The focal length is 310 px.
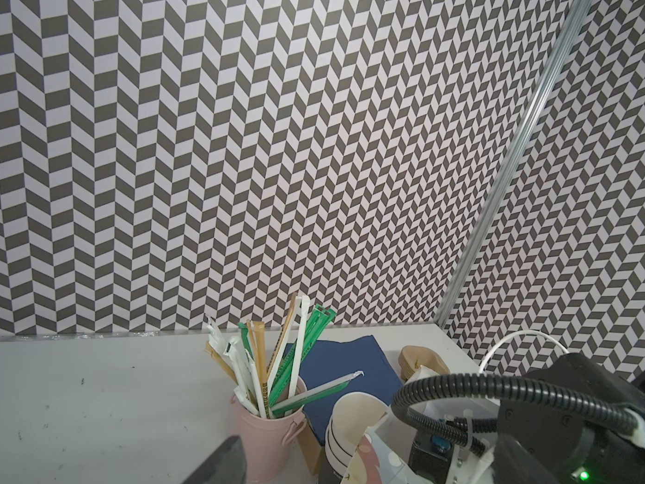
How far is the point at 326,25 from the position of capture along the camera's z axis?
1.896 feet

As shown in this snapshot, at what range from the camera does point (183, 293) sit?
642 mm

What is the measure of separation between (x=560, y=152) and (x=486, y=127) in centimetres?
20.2

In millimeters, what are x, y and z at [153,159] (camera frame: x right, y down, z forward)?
(-266, -121, 545)

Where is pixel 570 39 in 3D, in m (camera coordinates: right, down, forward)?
(0.643, -0.491, 0.781)

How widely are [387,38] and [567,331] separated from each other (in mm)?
761

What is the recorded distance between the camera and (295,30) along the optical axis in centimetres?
56.3

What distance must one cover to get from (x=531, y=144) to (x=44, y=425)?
3.796 ft

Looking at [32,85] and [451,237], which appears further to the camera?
[451,237]

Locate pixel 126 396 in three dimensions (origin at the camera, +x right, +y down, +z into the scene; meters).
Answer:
(-0.295, 0.223, 0.492)

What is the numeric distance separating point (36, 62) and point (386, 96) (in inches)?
21.65

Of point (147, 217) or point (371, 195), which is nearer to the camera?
point (147, 217)

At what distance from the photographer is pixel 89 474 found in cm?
38.8

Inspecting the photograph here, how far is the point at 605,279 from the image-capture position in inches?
25.71

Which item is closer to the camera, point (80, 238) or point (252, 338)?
point (252, 338)

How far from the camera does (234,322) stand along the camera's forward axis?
0.711m

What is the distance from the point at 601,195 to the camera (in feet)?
2.241

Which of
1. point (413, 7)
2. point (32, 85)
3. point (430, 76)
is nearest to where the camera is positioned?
point (32, 85)

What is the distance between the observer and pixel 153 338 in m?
0.616

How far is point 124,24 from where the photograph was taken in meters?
0.479

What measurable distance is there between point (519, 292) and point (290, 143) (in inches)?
28.70

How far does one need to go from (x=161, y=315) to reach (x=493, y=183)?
925 millimetres

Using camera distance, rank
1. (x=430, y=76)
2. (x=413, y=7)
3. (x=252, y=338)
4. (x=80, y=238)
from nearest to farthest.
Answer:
1. (x=252, y=338)
2. (x=80, y=238)
3. (x=413, y=7)
4. (x=430, y=76)
